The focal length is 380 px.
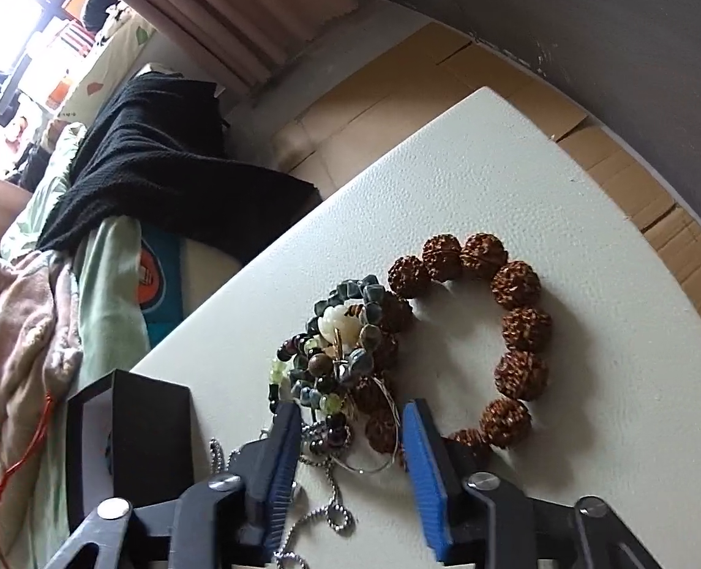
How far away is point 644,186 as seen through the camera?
490 millimetres

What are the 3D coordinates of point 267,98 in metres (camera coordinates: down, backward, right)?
(-0.719, -1.299, -0.315)

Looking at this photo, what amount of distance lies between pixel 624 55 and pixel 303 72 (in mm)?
1126

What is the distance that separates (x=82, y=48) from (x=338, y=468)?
2.42m

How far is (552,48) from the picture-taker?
550 mm

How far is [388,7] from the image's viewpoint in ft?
3.74

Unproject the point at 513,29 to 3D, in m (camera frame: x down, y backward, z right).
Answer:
(-0.564, -0.626, 0.349)

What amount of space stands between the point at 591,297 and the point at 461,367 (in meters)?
0.06

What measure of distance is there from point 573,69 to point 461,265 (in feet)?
2.23

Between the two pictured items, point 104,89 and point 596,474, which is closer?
point 596,474

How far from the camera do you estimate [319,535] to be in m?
0.15

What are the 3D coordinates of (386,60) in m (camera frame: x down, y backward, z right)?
(-0.684, -0.999, 0.108)

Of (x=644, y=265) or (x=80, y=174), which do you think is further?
(x=80, y=174)

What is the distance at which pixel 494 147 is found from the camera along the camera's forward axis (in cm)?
16.8

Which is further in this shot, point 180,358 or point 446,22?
point 446,22

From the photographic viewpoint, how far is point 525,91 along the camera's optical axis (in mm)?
693

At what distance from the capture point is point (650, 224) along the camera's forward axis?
0.47 m

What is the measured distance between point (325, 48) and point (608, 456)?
1.49 meters

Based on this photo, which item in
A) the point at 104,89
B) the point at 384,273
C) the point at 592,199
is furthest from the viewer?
the point at 104,89

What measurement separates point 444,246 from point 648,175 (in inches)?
24.48

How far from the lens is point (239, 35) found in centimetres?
112.3

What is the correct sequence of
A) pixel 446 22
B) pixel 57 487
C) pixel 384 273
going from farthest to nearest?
1. pixel 446 22
2. pixel 57 487
3. pixel 384 273

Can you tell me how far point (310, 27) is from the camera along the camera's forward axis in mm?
1205
